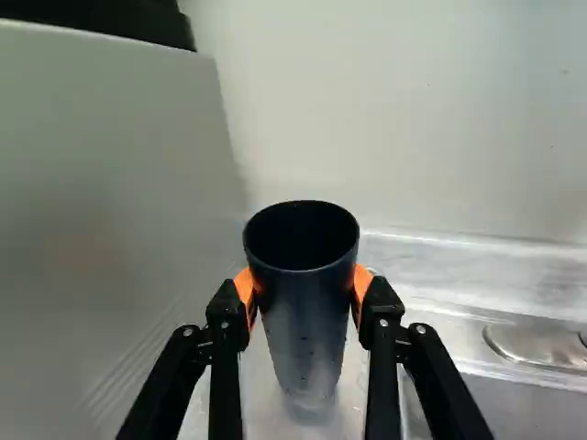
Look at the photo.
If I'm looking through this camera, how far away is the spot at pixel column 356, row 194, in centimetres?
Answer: 33.9cm.
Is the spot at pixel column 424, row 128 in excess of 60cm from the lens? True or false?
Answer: False.
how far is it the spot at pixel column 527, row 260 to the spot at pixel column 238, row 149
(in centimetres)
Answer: 45.4cm.
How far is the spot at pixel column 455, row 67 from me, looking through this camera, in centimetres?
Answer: 24.2cm.
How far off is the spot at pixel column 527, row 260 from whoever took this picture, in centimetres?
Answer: 30.0cm.
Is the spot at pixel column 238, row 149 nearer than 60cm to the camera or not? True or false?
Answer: True.
